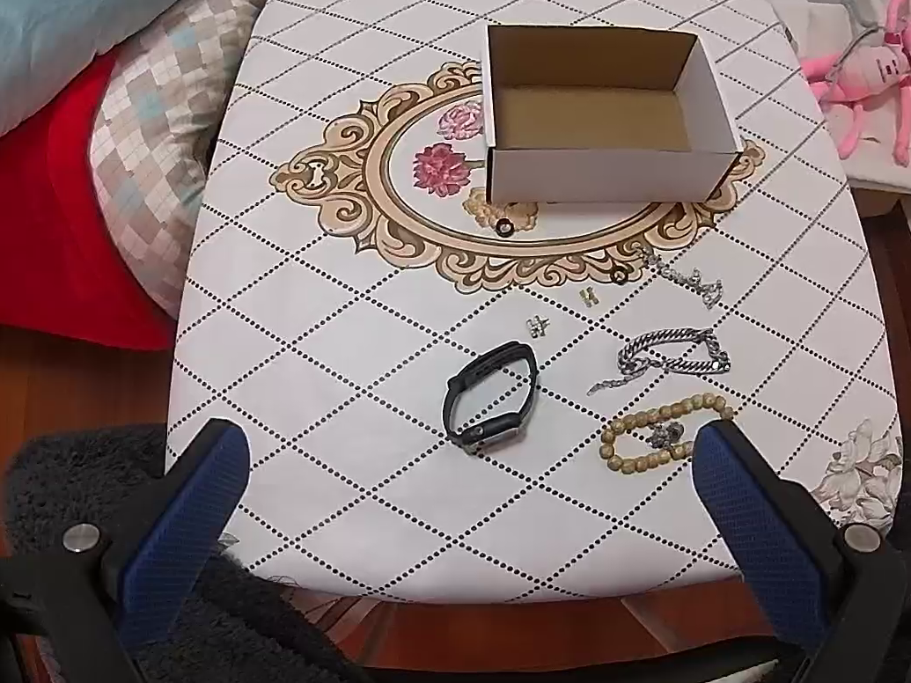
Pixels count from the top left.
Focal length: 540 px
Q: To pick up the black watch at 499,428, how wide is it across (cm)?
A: Roughly 7 cm.
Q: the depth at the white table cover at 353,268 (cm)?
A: Roughly 38 cm.
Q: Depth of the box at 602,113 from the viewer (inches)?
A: Roughly 17 in.
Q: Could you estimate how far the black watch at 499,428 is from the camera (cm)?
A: Roughly 30 cm.
